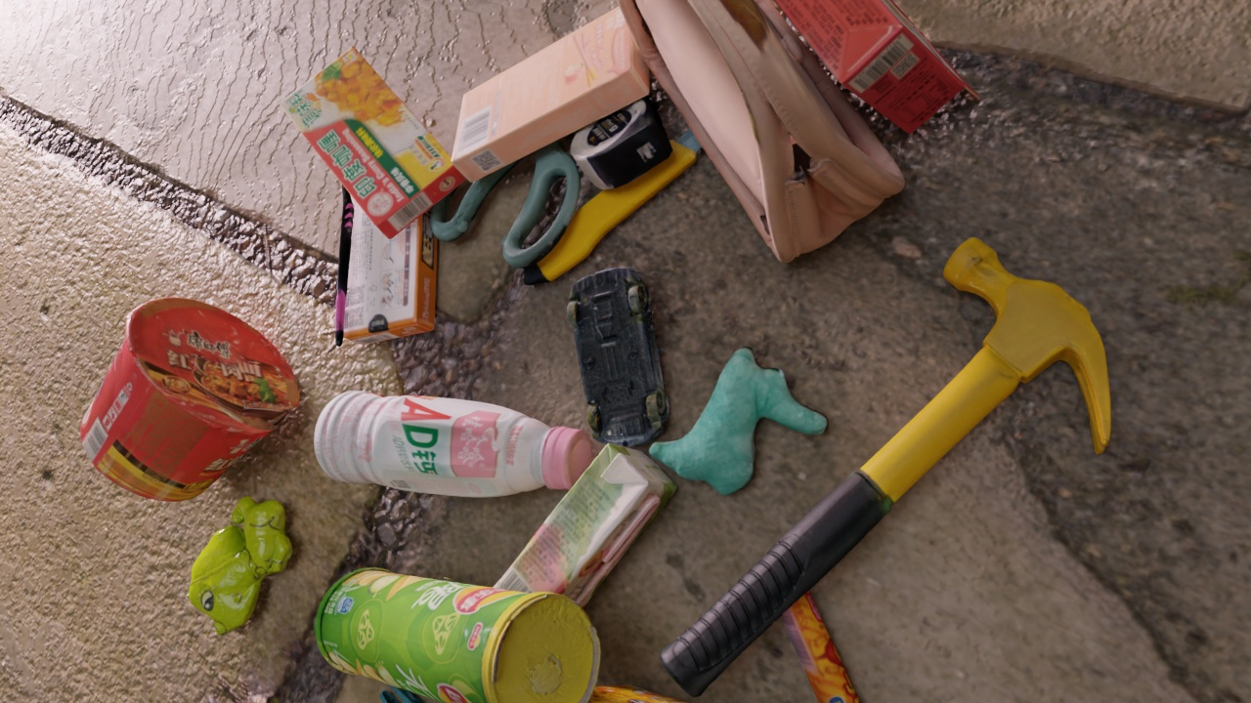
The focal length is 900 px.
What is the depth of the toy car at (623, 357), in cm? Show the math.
Opposite edges: (602, 270), (636, 446)
True span ≈ 11.9 cm
Span in the image = √((636 - 602)² + (446 - 270)²) = 179 px
Distance from the camera = focal length × true span / span in the image = 900 × 11.9 / 179 = 59.8 cm
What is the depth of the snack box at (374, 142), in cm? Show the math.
Opposite edges: (320, 71), (429, 209)
True span ≈ 13.8 cm
Span in the image = √((429 - 320)² + (209 - 71)²) = 176 px
Distance from the camera = focal length × true span / span in the image = 900 × 13.8 / 176 = 70.6 cm
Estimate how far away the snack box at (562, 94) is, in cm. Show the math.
Opposite edges: (451, 154), (639, 56)
True span ≈ 15.5 cm
Span in the image = √((639 - 451)² + (154 - 56)²) = 212 px
Distance from the camera = focal length × true span / span in the image = 900 × 15.5 / 212 = 65.8 cm
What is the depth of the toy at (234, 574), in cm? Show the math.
Opposite edges: (281, 503), (204, 613)
True span ≈ 10.5 cm
Span in the image = √((281 - 204)² + (613 - 503)²) = 134 px
Distance from the camera = focal length × true span / span in the image = 900 × 10.5 / 134 = 70.5 cm
